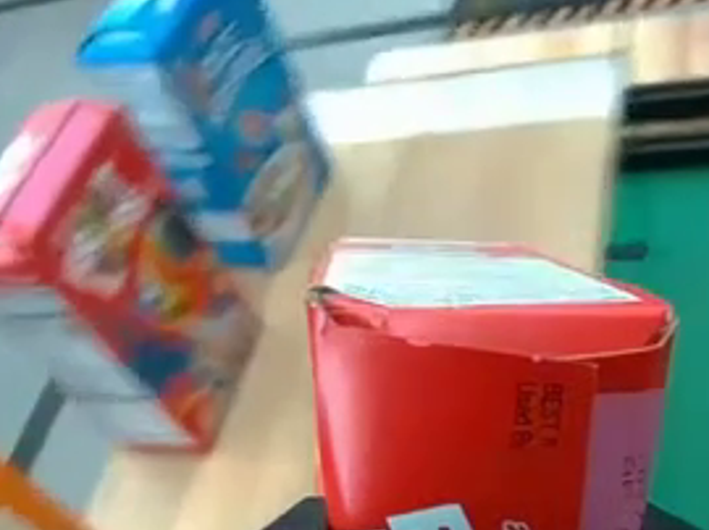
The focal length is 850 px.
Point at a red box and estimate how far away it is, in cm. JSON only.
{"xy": [72, 250], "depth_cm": 27.6}
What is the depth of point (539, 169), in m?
0.39
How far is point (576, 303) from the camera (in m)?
0.09
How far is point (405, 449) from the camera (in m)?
0.09
